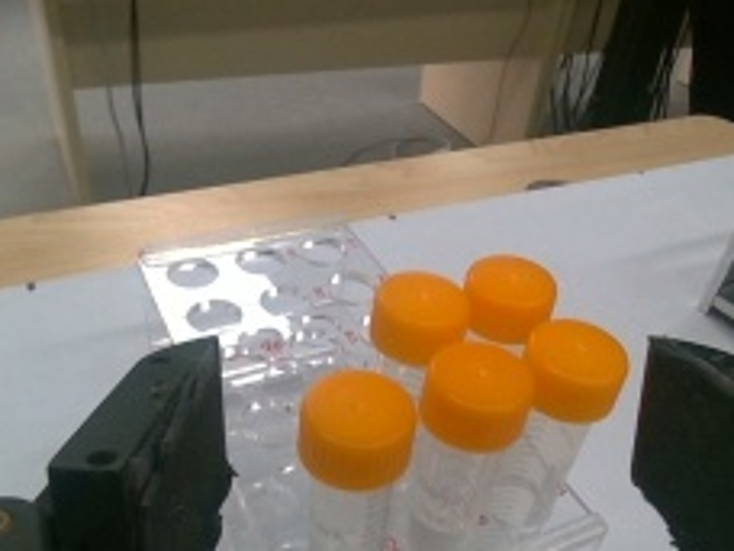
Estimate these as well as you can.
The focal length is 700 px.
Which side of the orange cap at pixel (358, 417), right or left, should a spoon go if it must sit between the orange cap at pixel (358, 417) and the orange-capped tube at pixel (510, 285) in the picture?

right

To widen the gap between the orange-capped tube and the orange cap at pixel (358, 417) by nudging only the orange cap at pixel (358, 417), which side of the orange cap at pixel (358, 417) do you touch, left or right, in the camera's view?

right

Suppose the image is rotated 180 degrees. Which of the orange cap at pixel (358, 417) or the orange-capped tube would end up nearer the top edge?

the orange cap

